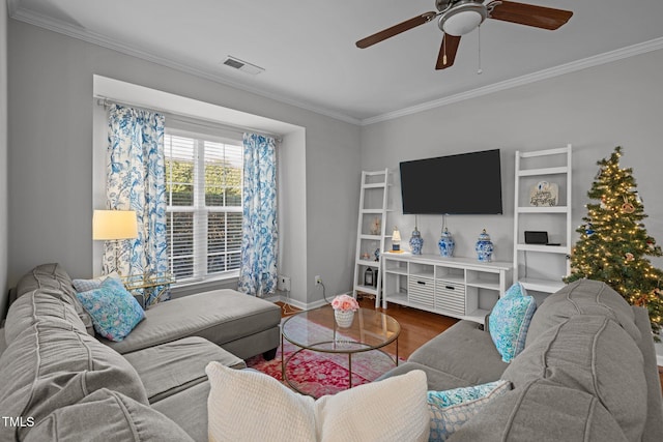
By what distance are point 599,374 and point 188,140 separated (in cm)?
409

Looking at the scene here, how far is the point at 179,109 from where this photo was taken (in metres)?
3.50

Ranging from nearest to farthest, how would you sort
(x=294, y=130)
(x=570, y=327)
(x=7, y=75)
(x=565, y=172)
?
1. (x=570, y=327)
2. (x=7, y=75)
3. (x=565, y=172)
4. (x=294, y=130)

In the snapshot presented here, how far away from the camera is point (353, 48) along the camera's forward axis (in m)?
2.88

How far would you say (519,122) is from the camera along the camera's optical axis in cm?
358

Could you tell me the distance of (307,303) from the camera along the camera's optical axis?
4.34m

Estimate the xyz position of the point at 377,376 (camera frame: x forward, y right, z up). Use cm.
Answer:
(254, 36, -121)

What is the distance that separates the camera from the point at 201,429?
123cm

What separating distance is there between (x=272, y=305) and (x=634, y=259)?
2793 millimetres

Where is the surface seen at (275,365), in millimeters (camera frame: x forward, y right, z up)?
(2672, -463, -1191)

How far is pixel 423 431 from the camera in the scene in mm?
707

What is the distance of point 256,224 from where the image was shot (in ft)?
14.1

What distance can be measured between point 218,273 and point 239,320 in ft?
5.84

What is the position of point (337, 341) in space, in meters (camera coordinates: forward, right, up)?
(2.29, 0.04, -0.85)

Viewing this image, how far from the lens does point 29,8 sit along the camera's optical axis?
2.31 meters

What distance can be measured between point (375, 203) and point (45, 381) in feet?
14.8

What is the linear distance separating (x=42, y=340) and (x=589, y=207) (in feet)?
11.4

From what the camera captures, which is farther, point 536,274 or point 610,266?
point 536,274

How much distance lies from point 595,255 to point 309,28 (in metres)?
2.87

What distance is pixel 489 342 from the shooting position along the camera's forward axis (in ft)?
6.70

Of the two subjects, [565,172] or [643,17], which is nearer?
[643,17]

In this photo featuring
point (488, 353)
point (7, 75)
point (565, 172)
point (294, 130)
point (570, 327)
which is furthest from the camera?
point (294, 130)

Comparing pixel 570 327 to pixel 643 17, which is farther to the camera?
pixel 643 17
